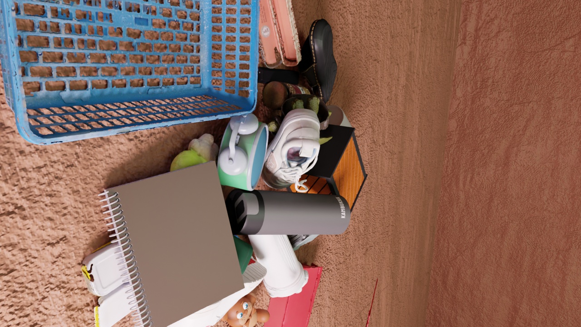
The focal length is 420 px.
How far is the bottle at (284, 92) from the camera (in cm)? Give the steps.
Edges: (266, 106), (304, 87)
Physical span across the view: about 8.9 cm
Span in pixels = sqrt((304 - 266)^2 + (106 - 87)^2) = 42 px
Distance from the camera = focal length * physical span / span in pixels = 420 * 8.9 / 42 = 89.0 cm
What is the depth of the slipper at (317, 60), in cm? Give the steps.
Edges: (326, 20), (313, 92)
Physical span across the view: about 16.2 cm
Span in pixels = sqrt((326 - 313)^2 + (92 - 20)^2) = 73 px
Distance from the camera = focal length * physical span / span in pixels = 420 * 16.2 / 73 = 93.2 cm
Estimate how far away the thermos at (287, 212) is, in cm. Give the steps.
Edges: (226, 210), (350, 216)
Physical span across the view: about 23.8 cm
Span in pixels = sqrt((350 - 226)^2 + (216 - 210)^2) = 124 px
Distance from the camera = focal length * physical span / span in pixels = 420 * 23.8 / 124 = 80.6 cm
